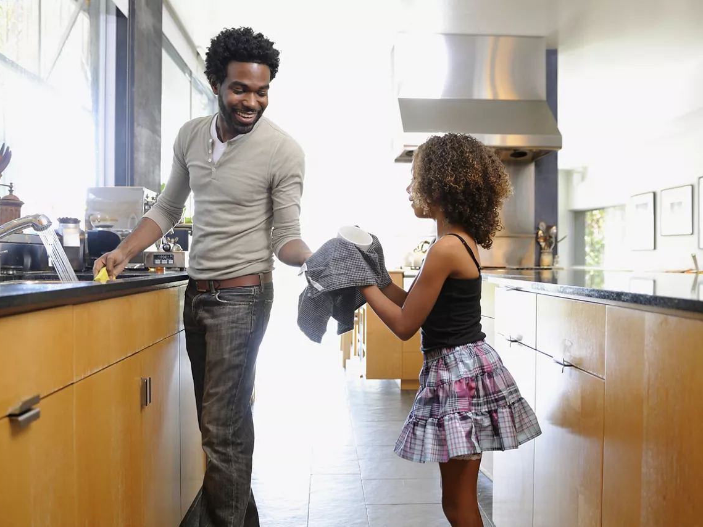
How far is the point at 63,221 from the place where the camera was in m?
2.15

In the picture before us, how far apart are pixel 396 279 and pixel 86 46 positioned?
254 centimetres

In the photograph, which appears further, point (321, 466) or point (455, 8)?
point (455, 8)

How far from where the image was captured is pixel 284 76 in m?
5.43

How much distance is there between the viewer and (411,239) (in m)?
6.82

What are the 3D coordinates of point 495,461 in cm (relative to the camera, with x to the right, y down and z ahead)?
(50, 68, 208)

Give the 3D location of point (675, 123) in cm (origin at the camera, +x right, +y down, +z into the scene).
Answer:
(351, -152, 656)

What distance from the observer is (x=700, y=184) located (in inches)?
242

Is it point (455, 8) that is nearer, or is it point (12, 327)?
point (12, 327)

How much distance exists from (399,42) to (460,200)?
10.7ft

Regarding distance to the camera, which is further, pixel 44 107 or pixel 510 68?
pixel 510 68

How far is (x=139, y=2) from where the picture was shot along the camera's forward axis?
3.40 metres

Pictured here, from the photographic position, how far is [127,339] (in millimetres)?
1478

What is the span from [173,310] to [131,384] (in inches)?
16.5

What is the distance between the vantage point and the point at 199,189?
1.66 m

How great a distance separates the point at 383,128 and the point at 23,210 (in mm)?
5507

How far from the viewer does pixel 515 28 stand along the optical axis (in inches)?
167

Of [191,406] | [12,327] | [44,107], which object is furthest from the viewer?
[44,107]

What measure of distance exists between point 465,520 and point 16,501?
0.95 metres

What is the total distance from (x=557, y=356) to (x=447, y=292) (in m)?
0.39

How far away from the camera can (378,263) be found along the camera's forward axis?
148 centimetres

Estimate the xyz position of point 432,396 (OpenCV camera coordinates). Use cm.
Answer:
(19, 31, 142)

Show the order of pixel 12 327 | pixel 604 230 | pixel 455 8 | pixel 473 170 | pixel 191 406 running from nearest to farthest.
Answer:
pixel 12 327
pixel 473 170
pixel 191 406
pixel 455 8
pixel 604 230
